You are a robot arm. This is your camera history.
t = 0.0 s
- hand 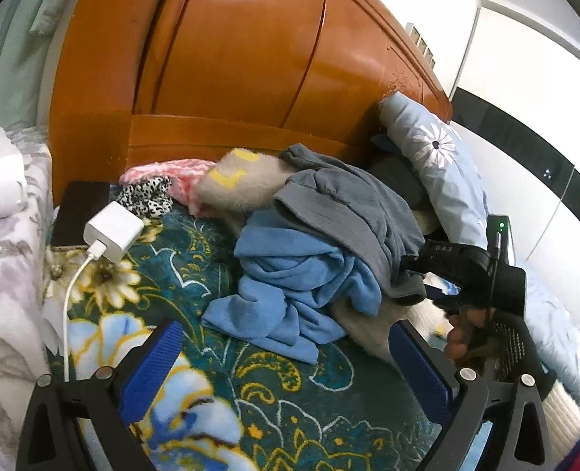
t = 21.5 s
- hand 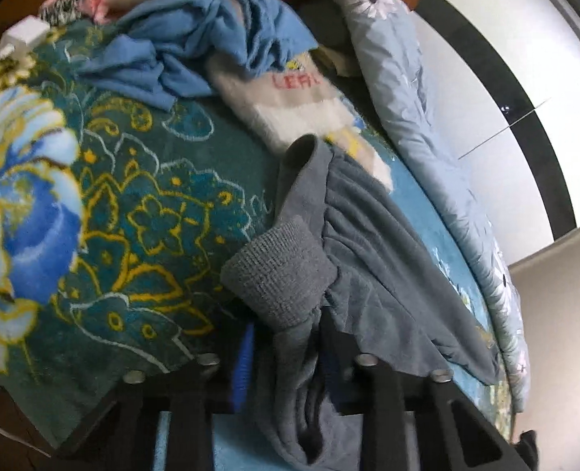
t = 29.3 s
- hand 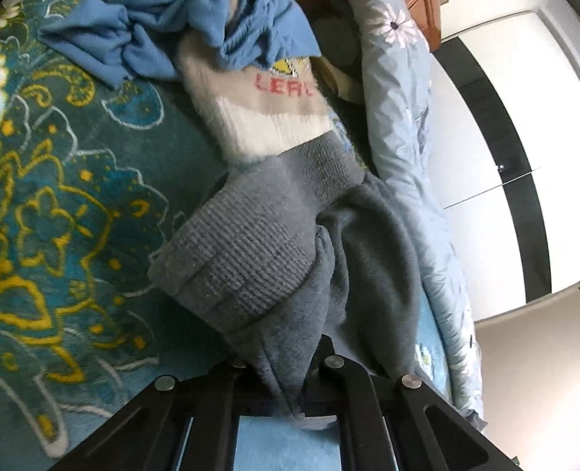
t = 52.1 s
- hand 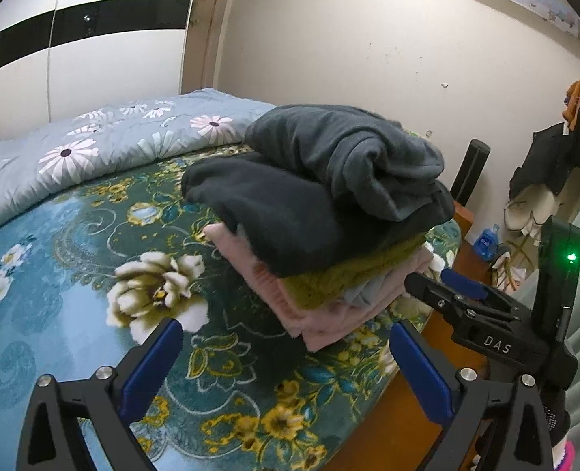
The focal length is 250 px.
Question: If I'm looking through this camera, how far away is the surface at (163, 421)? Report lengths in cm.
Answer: 17.7 cm

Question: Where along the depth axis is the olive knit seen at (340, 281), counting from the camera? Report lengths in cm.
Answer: 24.1 cm

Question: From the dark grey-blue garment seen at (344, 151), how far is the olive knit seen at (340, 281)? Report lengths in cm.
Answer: 12.5 cm

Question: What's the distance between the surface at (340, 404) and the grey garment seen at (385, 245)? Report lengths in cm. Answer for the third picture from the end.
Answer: 22.1 cm

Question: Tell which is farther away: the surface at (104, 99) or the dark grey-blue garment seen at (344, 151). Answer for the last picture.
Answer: the surface at (104, 99)

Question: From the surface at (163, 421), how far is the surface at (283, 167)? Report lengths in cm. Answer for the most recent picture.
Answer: 30.6 cm

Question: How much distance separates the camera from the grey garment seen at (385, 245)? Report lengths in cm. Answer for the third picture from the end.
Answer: 26.0 cm

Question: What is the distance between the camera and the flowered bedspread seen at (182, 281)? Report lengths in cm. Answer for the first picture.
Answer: 22.6 cm

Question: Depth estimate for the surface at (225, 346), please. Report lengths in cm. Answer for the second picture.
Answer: 8.1 cm

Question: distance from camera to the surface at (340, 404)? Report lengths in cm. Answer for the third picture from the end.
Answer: 6.1 cm

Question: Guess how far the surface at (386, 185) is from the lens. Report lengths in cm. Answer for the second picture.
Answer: 39.0 cm

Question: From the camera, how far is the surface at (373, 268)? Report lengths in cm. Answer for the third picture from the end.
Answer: 23.1 cm

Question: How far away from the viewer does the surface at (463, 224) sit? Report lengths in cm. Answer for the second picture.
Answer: 54.4 cm

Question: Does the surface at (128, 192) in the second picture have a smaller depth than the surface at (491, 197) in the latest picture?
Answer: yes

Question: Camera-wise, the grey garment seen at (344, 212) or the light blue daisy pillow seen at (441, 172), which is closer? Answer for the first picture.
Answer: the grey garment

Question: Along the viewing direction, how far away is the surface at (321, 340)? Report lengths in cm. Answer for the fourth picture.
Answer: 27.4 cm

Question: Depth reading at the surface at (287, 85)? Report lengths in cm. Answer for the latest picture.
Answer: 227.7 cm

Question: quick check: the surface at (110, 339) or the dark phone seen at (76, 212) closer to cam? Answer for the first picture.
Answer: the surface at (110, 339)

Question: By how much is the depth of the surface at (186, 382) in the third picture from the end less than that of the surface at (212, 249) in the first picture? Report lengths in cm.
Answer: 22.4 cm

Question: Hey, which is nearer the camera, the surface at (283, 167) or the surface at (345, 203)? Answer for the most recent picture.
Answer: the surface at (345, 203)

